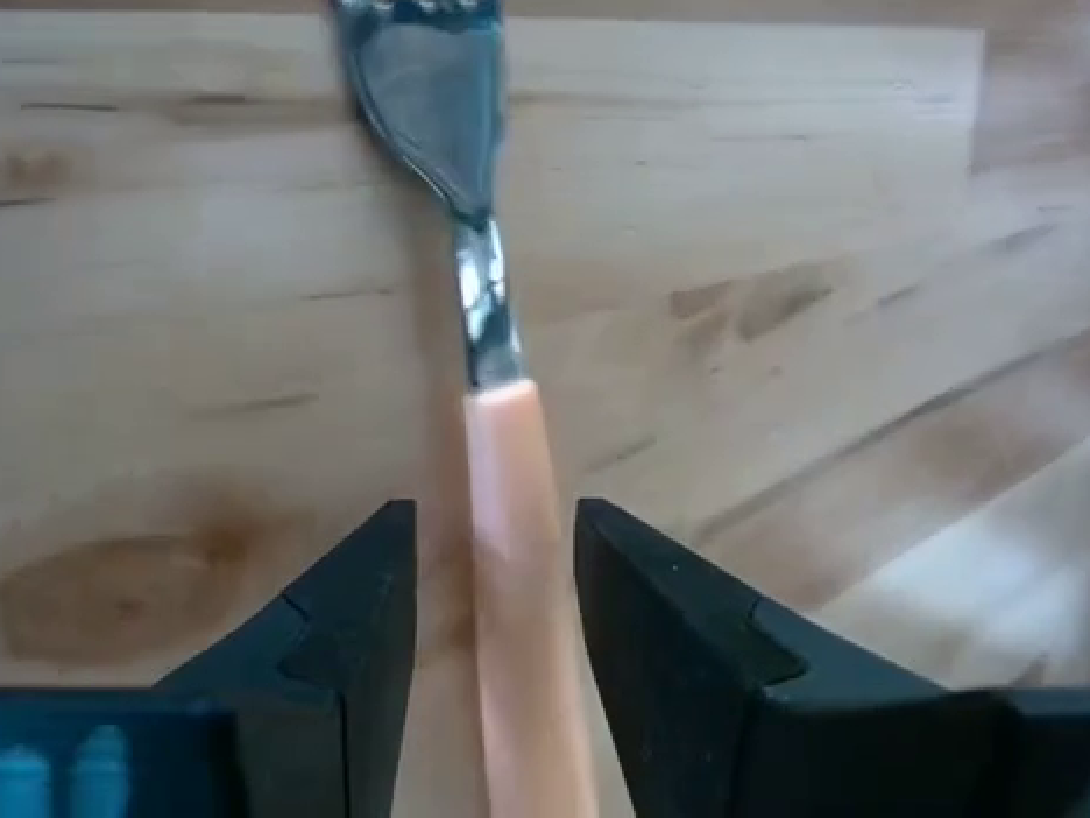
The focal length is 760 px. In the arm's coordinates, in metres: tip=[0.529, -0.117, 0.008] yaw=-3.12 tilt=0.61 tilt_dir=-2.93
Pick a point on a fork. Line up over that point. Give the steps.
Fork: pixel (487, 483)
Going straight down, the gripper lands at: (481, 523)
Offset right in the image ≈ 0.001 m
Offset up in the image ≈ 0.006 m
Image right, in the arm's axes = (cos(yaw), sin(yaw)) = (cos(-3.12), sin(-3.12)) = (-1.000, -0.022)
Image up, in the arm's axes = (-sin(yaw), cos(yaw)) = (0.022, -1.000)
Move = offset right * image right + offset up * image up = 0.001 * (-1.000, -0.022) + 0.006 * (0.022, -1.000) = (-0.001, -0.006) m
Target = tip + move = (0.529, -0.117) + (-0.001, -0.006) = (0.528, -0.123) m
Length of the move = sqrt((-0.001)^2 + (-0.006)^2) = 0.006 m
Already lined up (within 0.02 m)? 0.006 < 0.02, so yes
